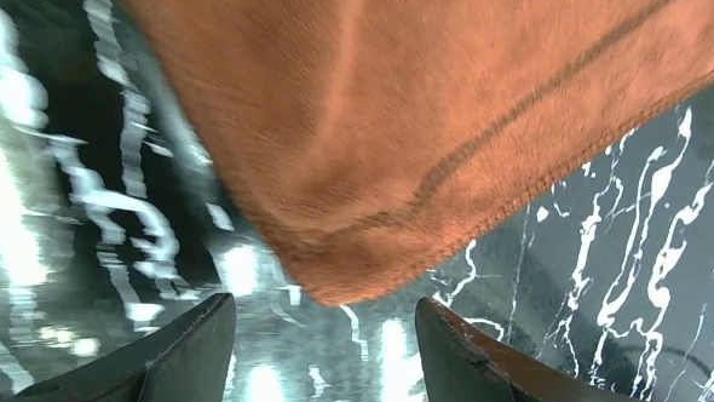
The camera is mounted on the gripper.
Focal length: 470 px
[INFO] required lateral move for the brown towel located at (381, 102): right
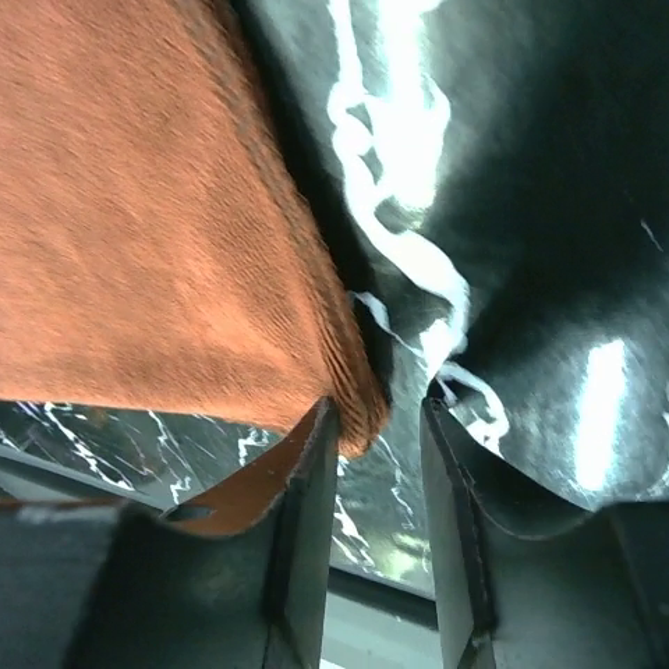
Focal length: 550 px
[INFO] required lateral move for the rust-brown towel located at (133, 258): left
